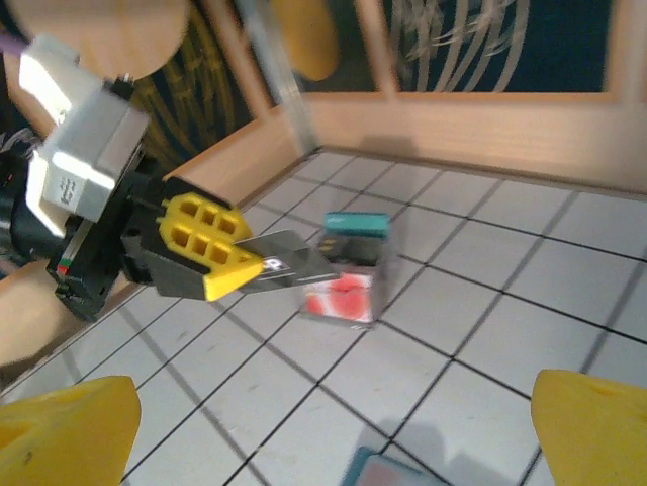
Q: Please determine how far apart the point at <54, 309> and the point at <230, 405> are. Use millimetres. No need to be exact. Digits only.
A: 443
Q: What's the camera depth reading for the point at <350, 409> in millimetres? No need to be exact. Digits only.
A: 387
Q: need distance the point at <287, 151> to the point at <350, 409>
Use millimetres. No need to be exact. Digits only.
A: 659
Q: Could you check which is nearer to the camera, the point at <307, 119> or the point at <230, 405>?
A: point at <230, 405>
